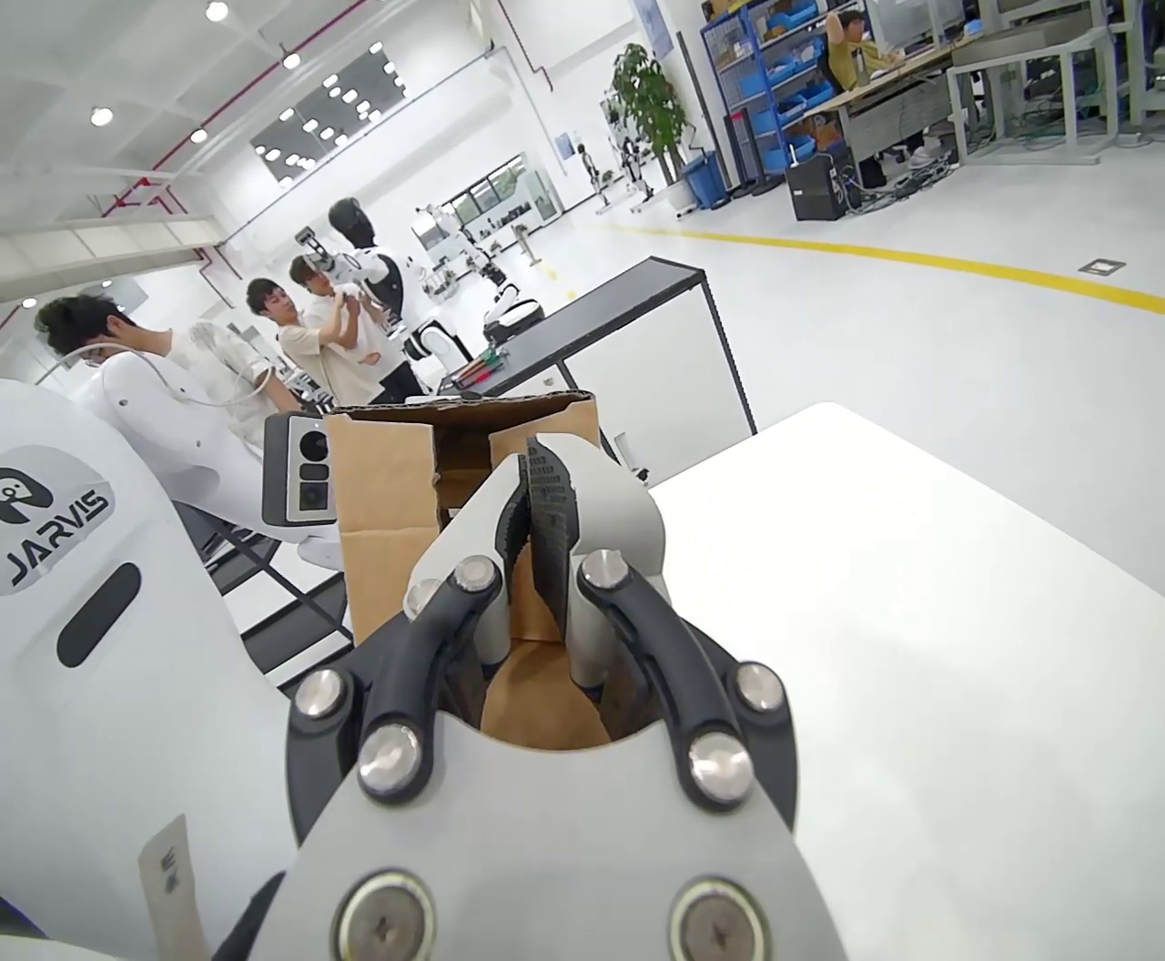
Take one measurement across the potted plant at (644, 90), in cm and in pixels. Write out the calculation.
True size ~ 107.8 cm
Opposite edges: (622, 53), (679, 150)
Size in the image = sqrt((679 - 622)**2 + (150 - 53)**2) = 113 px
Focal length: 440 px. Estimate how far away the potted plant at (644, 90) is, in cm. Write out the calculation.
Distance from the camera = focal length * true size / size in the image = 440 * 107.8 / 113 = 419.8 cm
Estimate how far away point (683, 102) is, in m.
4.298
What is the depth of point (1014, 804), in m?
0.307
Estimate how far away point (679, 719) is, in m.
0.061
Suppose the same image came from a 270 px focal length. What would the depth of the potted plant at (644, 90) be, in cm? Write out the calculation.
Distance from the camera = focal length * true size / size in the image = 270 * 107.8 / 113 = 257.6 cm
